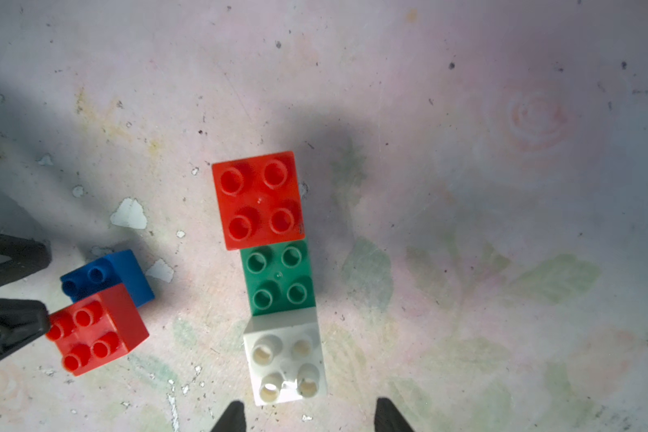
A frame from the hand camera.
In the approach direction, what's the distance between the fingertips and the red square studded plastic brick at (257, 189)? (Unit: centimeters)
4.1
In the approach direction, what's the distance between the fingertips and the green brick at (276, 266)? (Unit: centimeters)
4.8
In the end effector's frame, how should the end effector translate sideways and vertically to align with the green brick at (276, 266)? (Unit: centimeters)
1.2 to the left, 2.5 up
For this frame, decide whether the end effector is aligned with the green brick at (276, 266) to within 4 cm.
yes
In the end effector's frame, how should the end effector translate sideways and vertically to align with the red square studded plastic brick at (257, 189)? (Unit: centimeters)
1.8 to the left, 6.0 up
